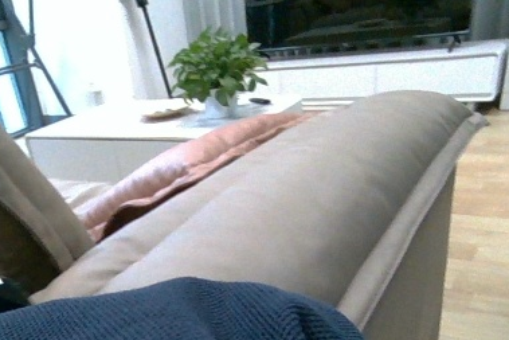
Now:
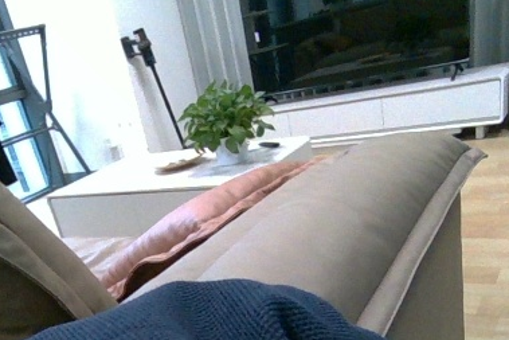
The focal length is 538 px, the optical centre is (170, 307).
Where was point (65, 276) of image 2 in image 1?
[42, 207]
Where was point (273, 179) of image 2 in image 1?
[267, 129]
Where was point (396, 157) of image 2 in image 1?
[400, 114]
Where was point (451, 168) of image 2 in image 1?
[454, 132]
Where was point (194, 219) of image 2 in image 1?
[182, 164]
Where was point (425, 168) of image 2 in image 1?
[427, 128]
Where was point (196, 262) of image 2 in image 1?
[185, 205]
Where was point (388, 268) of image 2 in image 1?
[385, 226]
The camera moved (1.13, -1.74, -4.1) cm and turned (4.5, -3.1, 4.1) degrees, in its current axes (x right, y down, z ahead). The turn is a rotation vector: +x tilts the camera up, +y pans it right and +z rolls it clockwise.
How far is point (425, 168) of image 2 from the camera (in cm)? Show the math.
Match in image 1: (427, 128)
Lens distortion: small
With the camera's turn undone = (427, 128) rotated by (-4.5, 3.1, -4.1) degrees = (445, 151)
Disparity in x = 445 − 425 = 20 px
Pixels from centre = 445 − 170 = 275 px
Depth = (focal length × move right − pixels from centre × move ahead) ÷ disparity = (538 × 1.13 − 275 × (-4.1)) ÷ 20 = (607.94 − (-1127.5)) ÷ 20 = 1735.44 ÷ 20 = 86.8 cm
